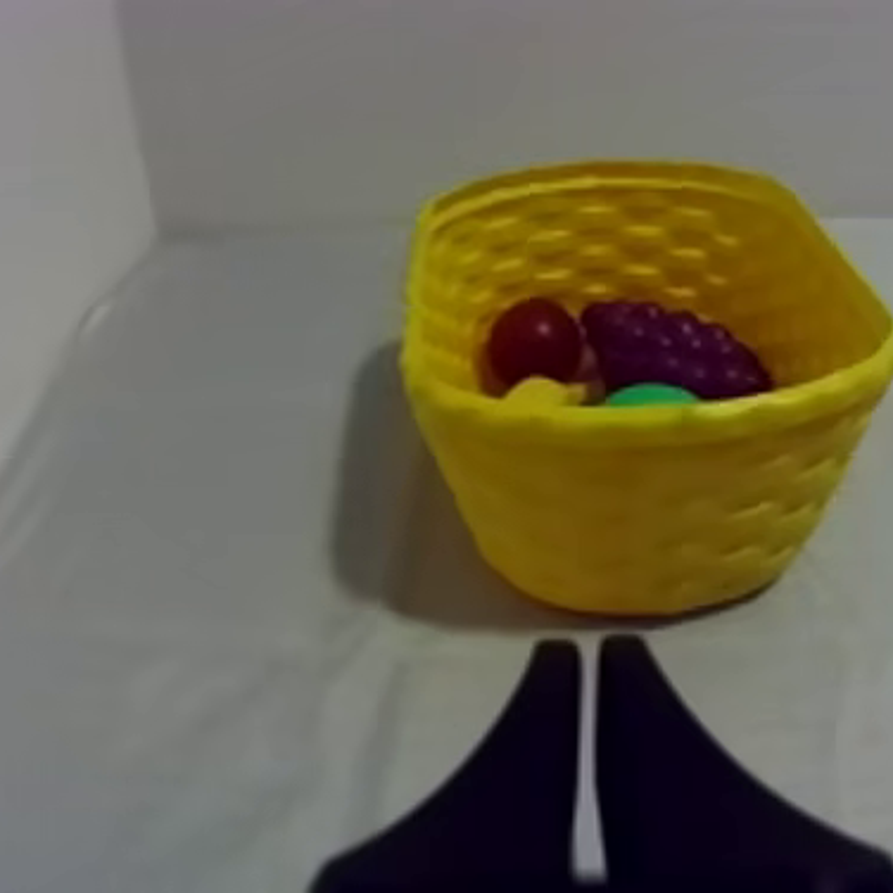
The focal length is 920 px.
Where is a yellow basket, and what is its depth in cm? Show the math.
Location: (642, 509)
Edges: (407, 388), (884, 388)
Size in pixels = 884 - 407 = 477 px
True size ≈ 16.9 cm
Distance from the camera = focal length × true size / size in pixels = 920 × 16.9 / 477 = 32.6 cm
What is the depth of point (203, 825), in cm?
29.5
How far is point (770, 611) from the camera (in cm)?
37.6
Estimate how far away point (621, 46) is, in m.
0.632
